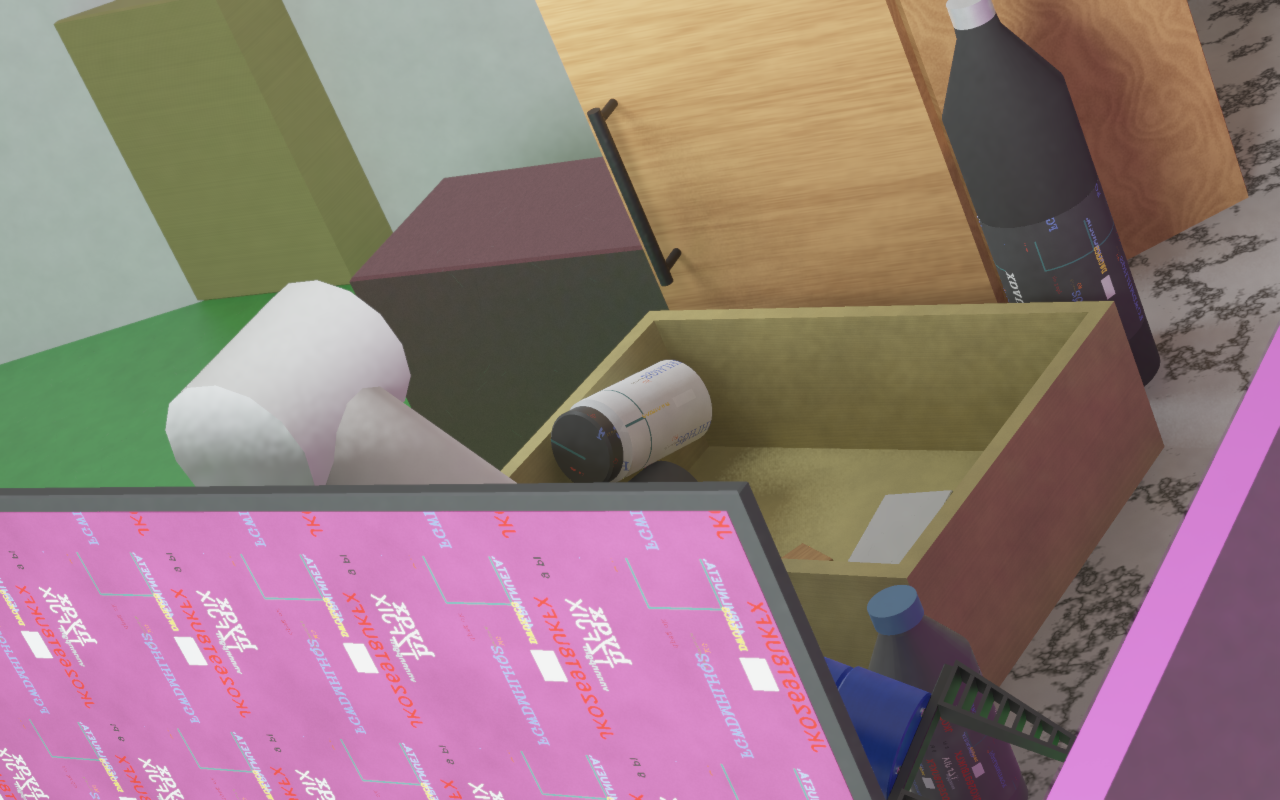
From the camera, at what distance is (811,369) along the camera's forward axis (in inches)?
81.26

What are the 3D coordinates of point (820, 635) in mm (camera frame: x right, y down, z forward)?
(113, 148, 1774)

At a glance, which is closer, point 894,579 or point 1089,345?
point 894,579

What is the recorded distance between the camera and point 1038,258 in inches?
77.13

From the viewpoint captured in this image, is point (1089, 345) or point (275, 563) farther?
point (1089, 345)

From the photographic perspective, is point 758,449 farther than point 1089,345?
Yes

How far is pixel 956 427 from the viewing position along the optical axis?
2.019 meters

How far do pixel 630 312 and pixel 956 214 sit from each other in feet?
4.648

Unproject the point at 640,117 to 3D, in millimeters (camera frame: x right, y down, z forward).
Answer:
(0, -219, 2192)

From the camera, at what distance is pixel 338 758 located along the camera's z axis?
1.340 m

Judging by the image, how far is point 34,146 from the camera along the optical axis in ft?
16.802

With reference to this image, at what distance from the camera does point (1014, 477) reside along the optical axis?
1.791m

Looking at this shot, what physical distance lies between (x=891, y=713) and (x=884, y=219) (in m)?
0.728

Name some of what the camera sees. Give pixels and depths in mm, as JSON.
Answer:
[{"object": "bottle", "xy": [1035, 177], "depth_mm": 1928}]

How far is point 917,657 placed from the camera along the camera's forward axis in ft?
5.287

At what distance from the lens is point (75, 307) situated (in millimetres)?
5288

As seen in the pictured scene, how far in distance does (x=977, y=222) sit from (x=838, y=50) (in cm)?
17.6

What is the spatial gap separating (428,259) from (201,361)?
4.735 ft
